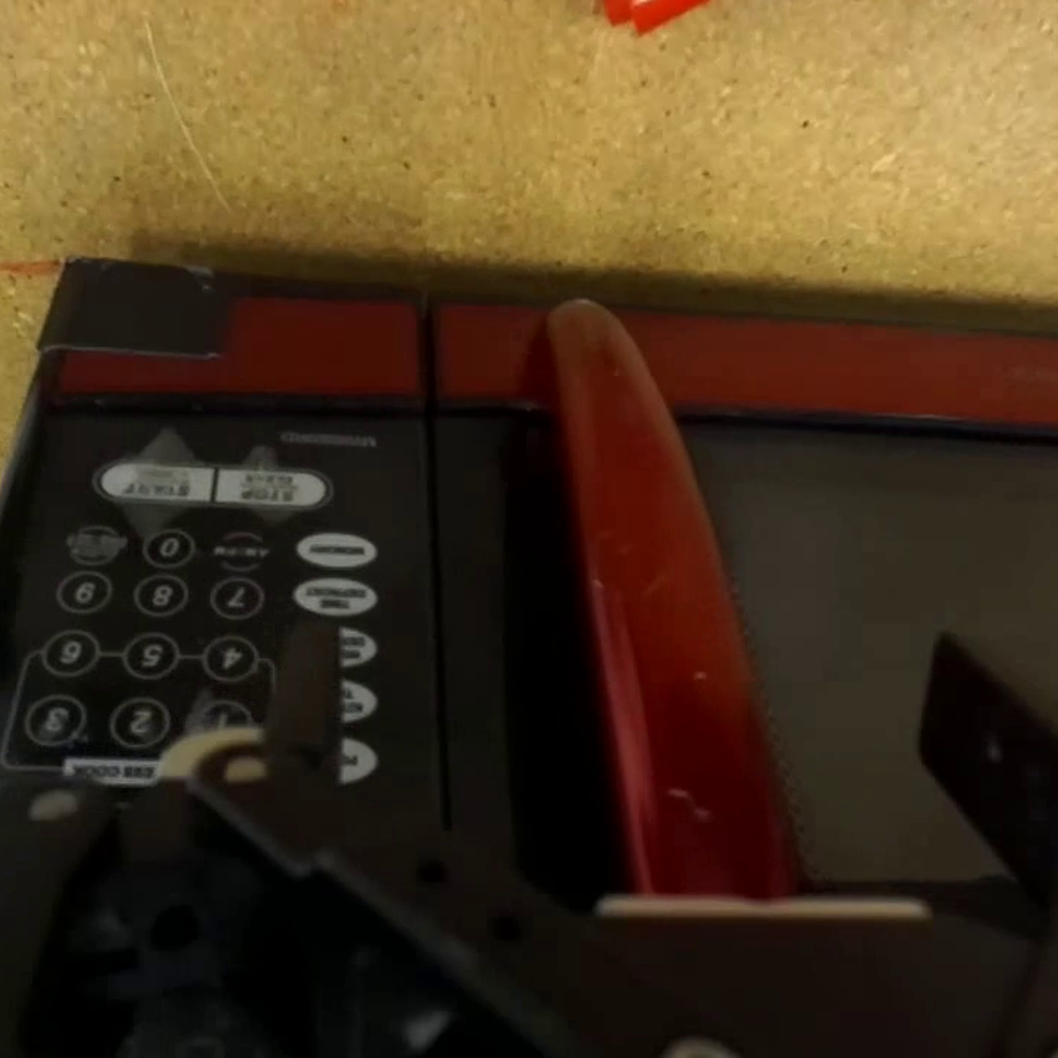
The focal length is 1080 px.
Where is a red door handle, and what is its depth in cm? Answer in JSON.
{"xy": [673, 648], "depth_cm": 17.8}
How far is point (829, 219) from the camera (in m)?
0.32
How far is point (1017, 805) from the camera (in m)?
0.14
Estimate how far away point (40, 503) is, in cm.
23.6
